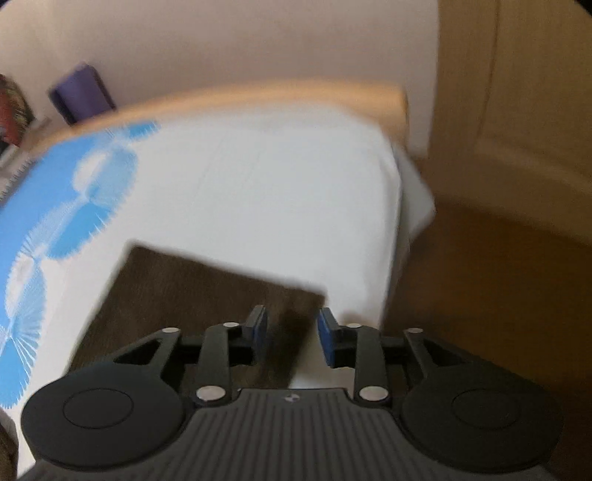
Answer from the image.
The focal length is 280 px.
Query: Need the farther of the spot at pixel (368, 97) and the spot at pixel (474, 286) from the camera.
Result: The spot at pixel (474, 286).
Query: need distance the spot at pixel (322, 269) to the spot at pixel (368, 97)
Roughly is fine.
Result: Approximately 9 in.
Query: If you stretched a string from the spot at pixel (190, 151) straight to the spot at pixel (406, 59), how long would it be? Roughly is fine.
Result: Approximately 23 in.
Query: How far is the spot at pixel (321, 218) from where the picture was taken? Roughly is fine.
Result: Approximately 10 in.
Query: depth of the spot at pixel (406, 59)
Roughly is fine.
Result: Approximately 21 in.
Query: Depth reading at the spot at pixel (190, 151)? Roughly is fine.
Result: Approximately 15 in.
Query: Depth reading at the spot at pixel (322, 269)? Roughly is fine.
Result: Approximately 9 in.
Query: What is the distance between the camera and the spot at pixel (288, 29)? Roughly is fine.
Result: Approximately 22 in.
